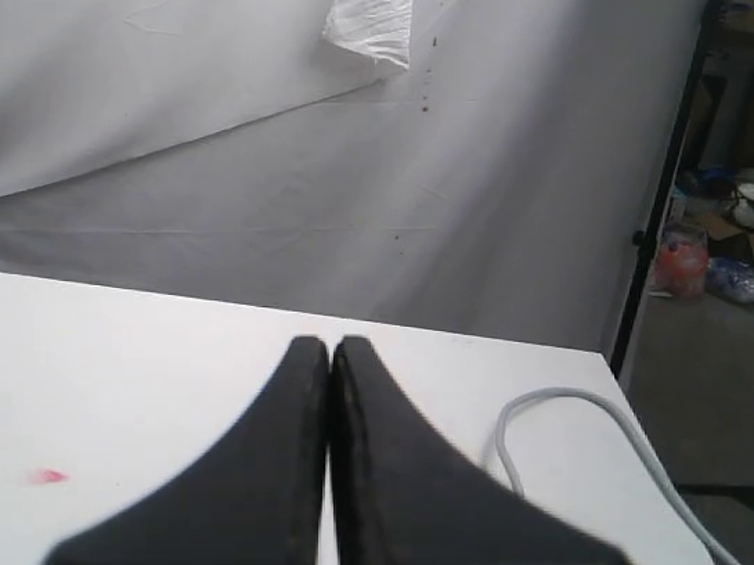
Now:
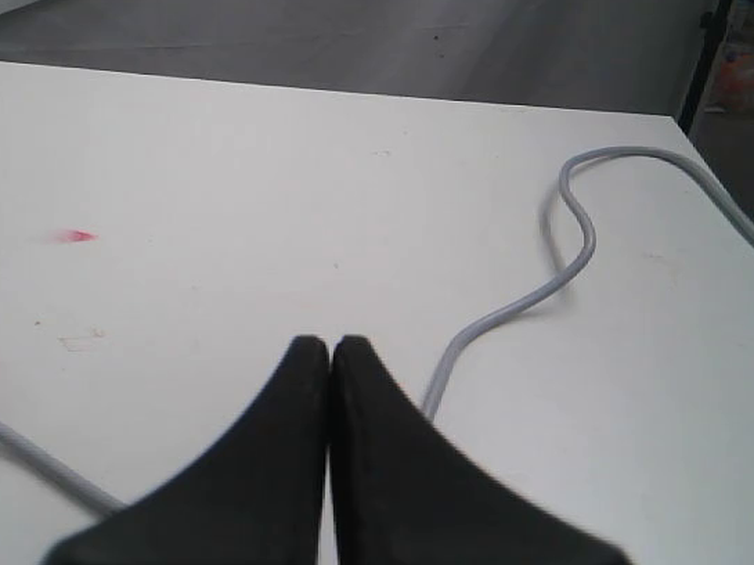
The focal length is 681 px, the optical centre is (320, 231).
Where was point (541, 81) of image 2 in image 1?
[494, 281]
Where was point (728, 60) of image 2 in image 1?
[670, 249]
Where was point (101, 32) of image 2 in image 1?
[88, 217]
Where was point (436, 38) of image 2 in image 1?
[398, 238]
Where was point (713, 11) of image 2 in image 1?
[644, 230]
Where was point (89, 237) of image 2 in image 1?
[61, 477]
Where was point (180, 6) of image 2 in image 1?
[164, 199]
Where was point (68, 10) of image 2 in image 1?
[59, 197]
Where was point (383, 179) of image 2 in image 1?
hidden
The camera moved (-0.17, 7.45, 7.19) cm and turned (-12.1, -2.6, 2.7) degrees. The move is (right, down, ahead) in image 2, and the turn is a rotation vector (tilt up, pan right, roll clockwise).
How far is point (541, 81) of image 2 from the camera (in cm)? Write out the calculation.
In image 1: (494, 281)
Lens distortion: small
Corrected for the turn = (494, 281) rotated by (12.1, 2.6, -2.7) degrees = (528, 127)
Parallax in y = 127 - 81 = 46 px
Pixels from centre = 127 - 231 = -104 px
Depth = (focal length · move down - pixels from centre · move ahead) / parallax = (681 · 7.45 - (-104) · 7.19) / 46 = (5073.45 - (-747.76)) / 46 = 5821.21 / 46 = 126.5 cm
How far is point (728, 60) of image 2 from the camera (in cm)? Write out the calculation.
In image 1: (670, 249)
Lens distortion: small
Corrected for the turn = (670, 249) rotated by (12.1, 2.6, -2.7) degrees = (715, 84)
Parallax in y = 84 - 60 = 24 px
Pixels from centre = 84 - 231 = -147 px
Depth = (focal length · move down - pixels from centre · move ahead) / parallax = (681 · 7.45 - (-147) · 7.19) / 24 = (5073.45 - (-1056.93)) / 24 = 6130.38 / 24 = 255.4 cm
